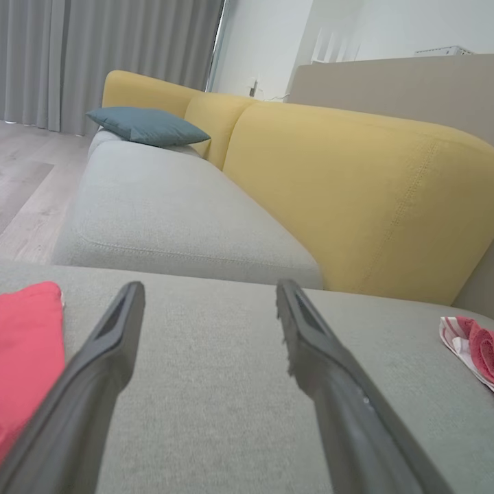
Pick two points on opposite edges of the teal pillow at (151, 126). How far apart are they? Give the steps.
Physical span ≈ 64.8 cm
Edges: (86, 114), (209, 138)
Span in the image = √((209 − 86)² + (138 − 114)²) = 125 px
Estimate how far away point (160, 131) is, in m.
1.614
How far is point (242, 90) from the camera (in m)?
2.415
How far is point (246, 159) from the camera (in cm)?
137.4
